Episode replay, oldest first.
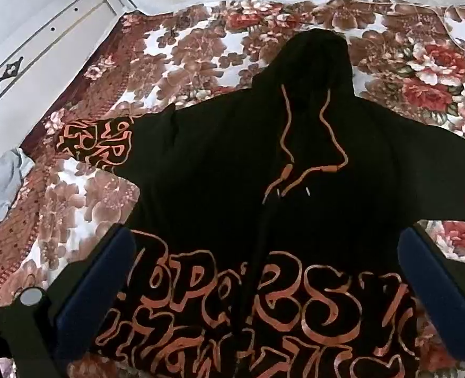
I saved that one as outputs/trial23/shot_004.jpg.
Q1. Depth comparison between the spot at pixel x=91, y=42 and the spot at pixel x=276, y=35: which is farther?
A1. the spot at pixel x=91, y=42

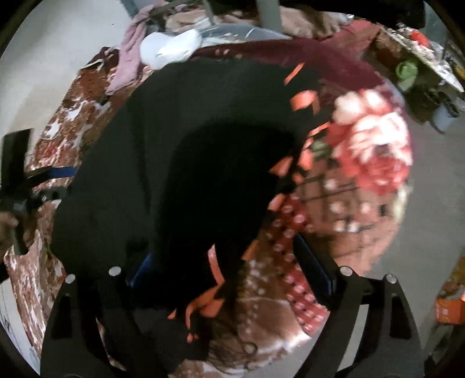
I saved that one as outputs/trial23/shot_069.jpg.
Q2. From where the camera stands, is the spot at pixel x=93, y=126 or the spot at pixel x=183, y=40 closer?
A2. the spot at pixel x=183, y=40

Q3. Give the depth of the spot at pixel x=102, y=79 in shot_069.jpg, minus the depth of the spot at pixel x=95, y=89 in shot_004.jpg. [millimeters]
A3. -479 millimetres

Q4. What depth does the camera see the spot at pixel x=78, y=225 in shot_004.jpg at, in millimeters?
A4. 736 millimetres

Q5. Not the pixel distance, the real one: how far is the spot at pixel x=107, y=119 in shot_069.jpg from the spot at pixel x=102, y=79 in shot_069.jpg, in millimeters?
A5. 401 millimetres

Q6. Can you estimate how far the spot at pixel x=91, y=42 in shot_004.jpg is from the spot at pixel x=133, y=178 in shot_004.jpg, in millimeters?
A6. 830 millimetres

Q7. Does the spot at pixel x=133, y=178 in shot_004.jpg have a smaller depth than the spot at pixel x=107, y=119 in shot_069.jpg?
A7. no

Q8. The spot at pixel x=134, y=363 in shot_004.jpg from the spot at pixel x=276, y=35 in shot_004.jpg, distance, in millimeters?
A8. 966 millimetres

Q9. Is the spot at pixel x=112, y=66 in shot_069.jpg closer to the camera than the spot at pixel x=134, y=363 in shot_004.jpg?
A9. no

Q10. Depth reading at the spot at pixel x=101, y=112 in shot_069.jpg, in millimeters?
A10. 510 millimetres

